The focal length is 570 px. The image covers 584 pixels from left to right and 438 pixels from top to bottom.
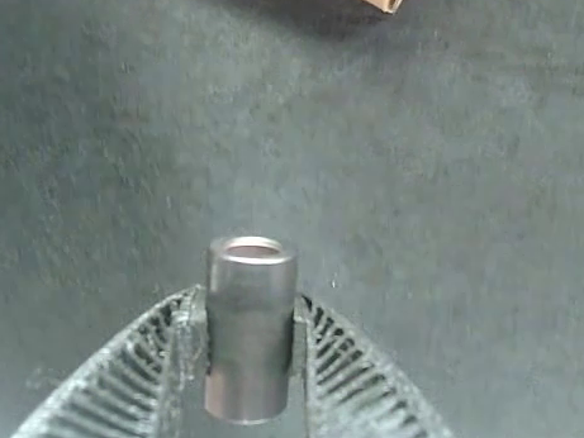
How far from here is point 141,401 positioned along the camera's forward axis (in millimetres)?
94

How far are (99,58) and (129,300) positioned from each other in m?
0.10

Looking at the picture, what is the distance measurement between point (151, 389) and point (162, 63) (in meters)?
0.18

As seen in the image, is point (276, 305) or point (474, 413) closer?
point (276, 305)

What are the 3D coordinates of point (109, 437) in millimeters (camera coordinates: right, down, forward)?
(-28, 33, 86)

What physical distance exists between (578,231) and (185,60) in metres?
0.17

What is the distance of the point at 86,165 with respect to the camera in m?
0.24

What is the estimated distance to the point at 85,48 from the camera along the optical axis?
0.798 feet

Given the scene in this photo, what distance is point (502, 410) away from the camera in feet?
0.74

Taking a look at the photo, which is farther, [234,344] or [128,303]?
[128,303]

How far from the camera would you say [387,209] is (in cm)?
23.4

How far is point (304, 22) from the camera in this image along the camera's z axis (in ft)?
0.79

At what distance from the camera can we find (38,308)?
0.764 feet

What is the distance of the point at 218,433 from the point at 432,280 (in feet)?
0.34

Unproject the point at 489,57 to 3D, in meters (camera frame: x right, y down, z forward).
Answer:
(0.080, -0.065, 0.239)

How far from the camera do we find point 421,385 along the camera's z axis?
227mm

